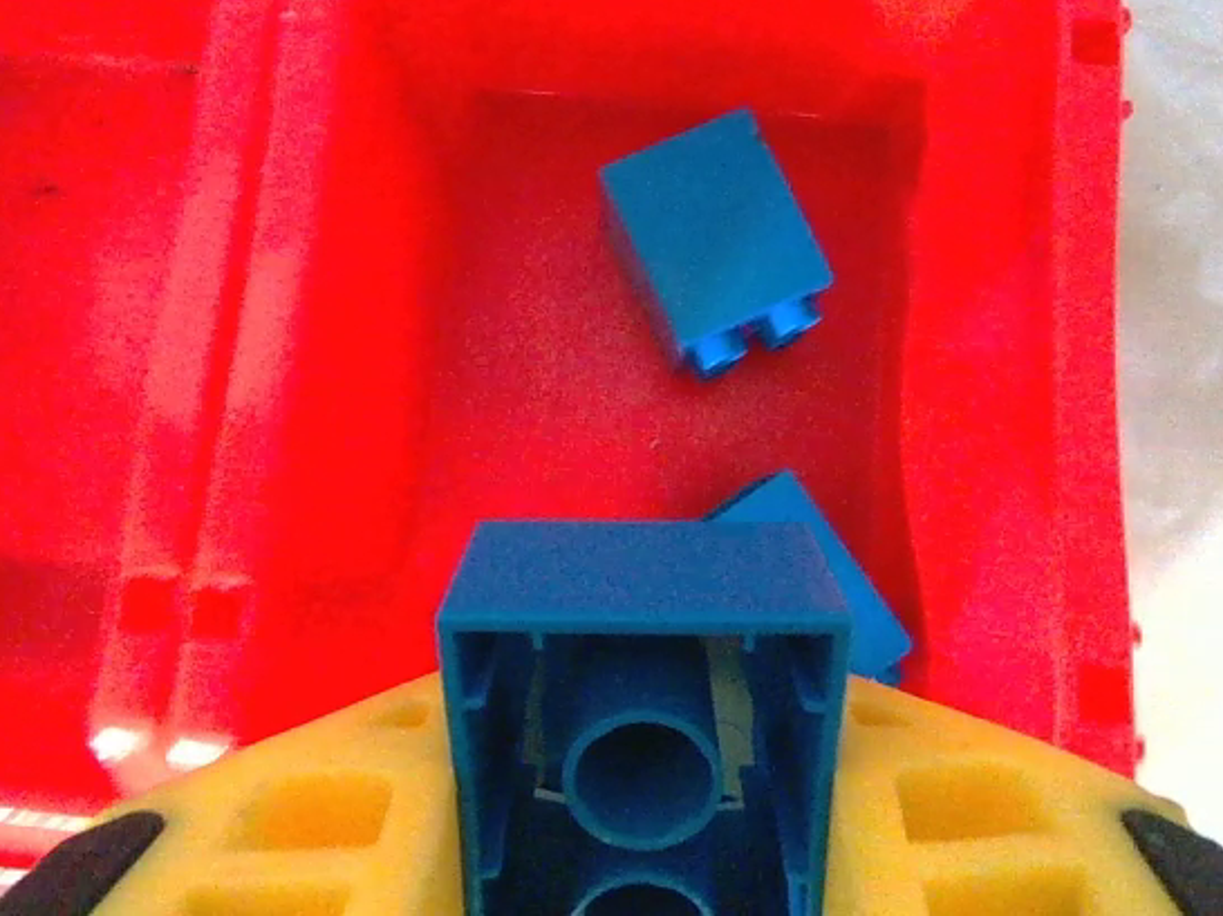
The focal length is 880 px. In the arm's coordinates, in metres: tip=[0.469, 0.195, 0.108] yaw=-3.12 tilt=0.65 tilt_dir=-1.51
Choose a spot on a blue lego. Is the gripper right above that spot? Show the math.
Blue lego: pixel (643, 702)
Spot straight below the gripper: (619, 720)
Offset right in the picture ~ 0.002 m
Offset up in the picture ~ 0.005 m
Picture right, in the arm's axes = (cos(yaw), sin(yaw)) = (cos(-3.12), sin(-3.12)) = (-1.000, -0.022)
Picture up, in the arm's axes = (-sin(yaw), cos(yaw)) = (0.022, -1.000)
Move = offset right * picture right + offset up * picture up = 0.002 * (-1.000, -0.022) + 0.005 * (0.022, -1.000) = (-0.002, -0.005) m
Goal = tip + move = (0.469, 0.195) + (-0.002, -0.005) = (0.467, 0.190) m
Distance to move = sqrt((-0.002)**2 + (-0.005)**2) = 0.005 m
Lined up (within 0.02 m)? 0.005 < 0.02, so yes
